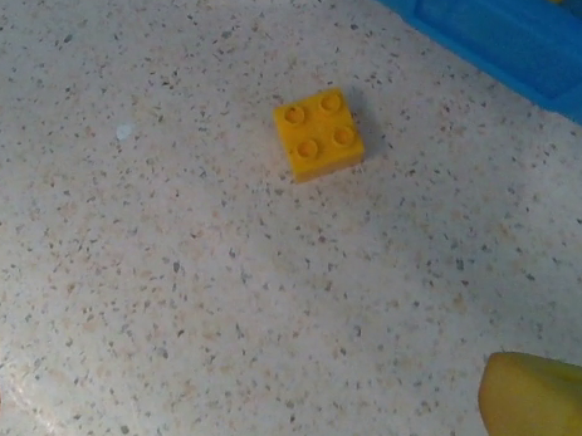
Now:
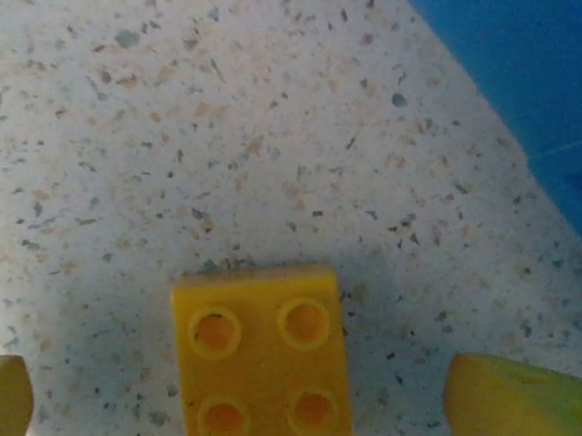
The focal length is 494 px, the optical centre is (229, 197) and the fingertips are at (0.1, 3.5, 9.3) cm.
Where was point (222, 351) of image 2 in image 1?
[298, 120]
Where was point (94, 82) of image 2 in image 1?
[216, 55]
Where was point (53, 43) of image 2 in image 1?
[195, 44]
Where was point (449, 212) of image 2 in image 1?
[392, 67]
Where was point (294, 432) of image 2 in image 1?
[337, 148]
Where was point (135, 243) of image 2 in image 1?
[250, 116]
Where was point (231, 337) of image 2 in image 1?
[300, 115]
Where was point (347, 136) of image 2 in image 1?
[334, 47]
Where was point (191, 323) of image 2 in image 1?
[282, 114]
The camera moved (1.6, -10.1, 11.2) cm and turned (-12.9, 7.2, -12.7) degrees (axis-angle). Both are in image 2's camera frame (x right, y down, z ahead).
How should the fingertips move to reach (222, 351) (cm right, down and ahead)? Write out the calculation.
Match in image 1: (298, 120)
Lens distortion: small
With the camera's turn undone = (298, 120) rotated by (12.9, -7.2, 12.7) degrees = (267, 14)
Parallax in y = 14 - 351 = -337 px
Pixels from centre = 14 - 197 = -183 px
Depth = (focal length · move down - pixels from centre · move ahead) / parallax = (494 · (-10.1) - (-183) · 11.2) / (-337) = (-4989.4 - (-2049.6)) / (-337) = -2939.8 / (-337) = 8.7 cm
Right of the camera = (x - centre x) · depth / focal length = (222 - 229) · 8.7 / 494 = -0.1 cm
Down from the camera = (y - centre y) · depth / focal length = (351 - 197) · 8.7 / 494 = 2.7 cm
From the fingertips = (right, down, depth) - fingertips = (-0.1, 2.7, 8.7) - (0.1, 3.5, 9.3) = (-0.2, -0.8, -0.6) cm
If I closed now, would that point be between the fingertips? yes
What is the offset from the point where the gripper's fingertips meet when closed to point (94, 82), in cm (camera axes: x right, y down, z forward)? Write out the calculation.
Match in image 1: (216, 55)
Lens distortion: small
With the camera's turn undone = (216, 55) rotated by (12.9, -7.2, 12.7) degrees = (198, -84)
Parallax in y = -84 - 82 = -166 px
Pixels from centre = -84 - 197 = -281 px
Depth = (focal length · move down - pixels from centre · move ahead) / parallax = (494 · (-10.1) - (-281) · 11.2) / (-166) = (-4989.4 - (-3147.2)) / (-166) = -1842.2 / (-166) = 11.1 cm
Right of the camera = (x - centre x) · depth / focal length = (94 - 229) · 11.1 / 494 = -3.0 cm
Down from the camera = (y - centre y) · depth / focal length = (82 - 197) · 11.1 / 494 = -2.6 cm
From the fingertips = (right, down, depth) - fingertips = (-3.0, -2.6, 11.1) - (0.1, 3.5, 9.3) = (-3.1, -6.1, 1.8) cm
If I closed now, would that point be between the fingertips? no
